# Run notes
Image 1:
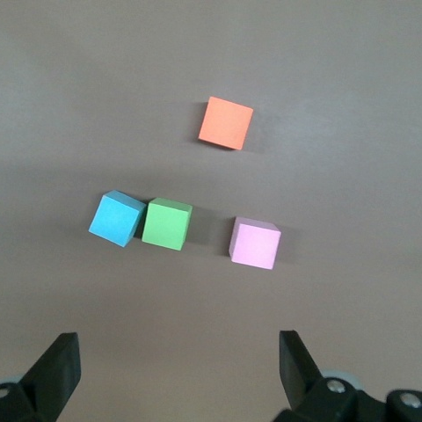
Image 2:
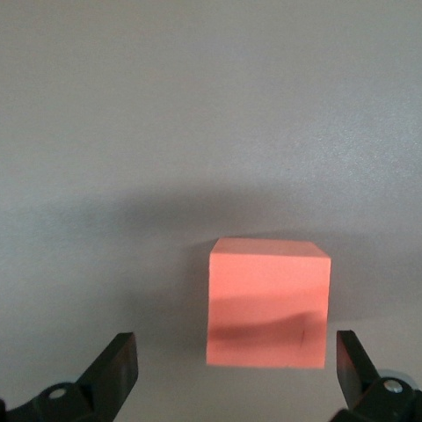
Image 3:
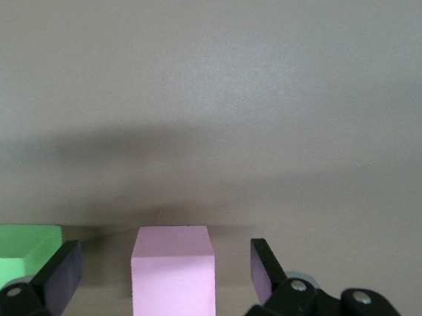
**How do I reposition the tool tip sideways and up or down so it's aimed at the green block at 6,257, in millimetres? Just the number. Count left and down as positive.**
[+119, +32]

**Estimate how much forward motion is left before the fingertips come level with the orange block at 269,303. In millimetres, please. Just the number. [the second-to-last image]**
14

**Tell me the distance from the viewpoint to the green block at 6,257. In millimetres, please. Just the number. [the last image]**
207

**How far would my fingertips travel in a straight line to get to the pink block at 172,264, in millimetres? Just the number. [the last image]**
56

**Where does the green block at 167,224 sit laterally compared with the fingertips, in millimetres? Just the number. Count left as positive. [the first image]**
+37

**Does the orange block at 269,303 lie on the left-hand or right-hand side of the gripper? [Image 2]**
right

